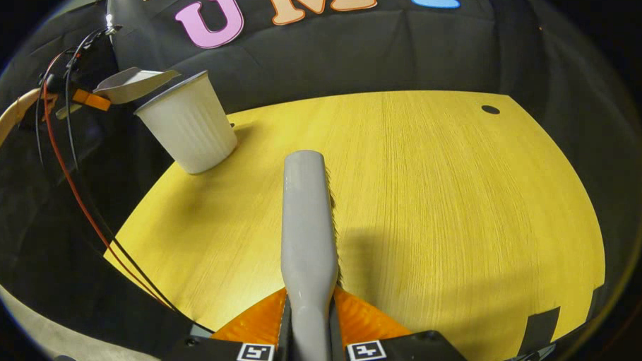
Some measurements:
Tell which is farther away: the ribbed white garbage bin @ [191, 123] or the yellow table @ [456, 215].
The ribbed white garbage bin, by depth.
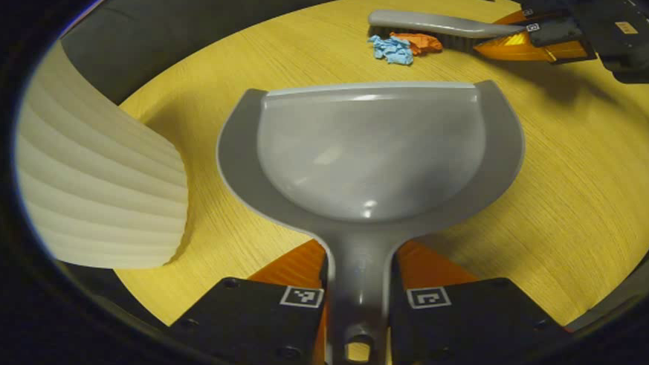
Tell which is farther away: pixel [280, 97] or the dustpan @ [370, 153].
Pixel [280, 97], by depth.
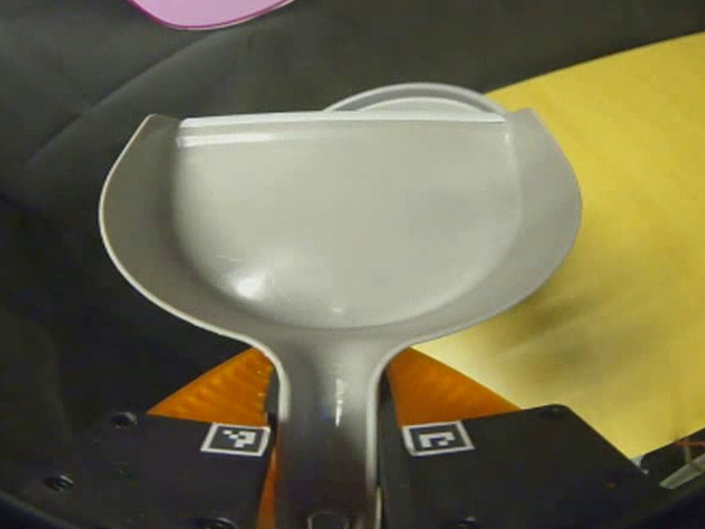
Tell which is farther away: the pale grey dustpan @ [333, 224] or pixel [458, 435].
The pale grey dustpan @ [333, 224], by depth.
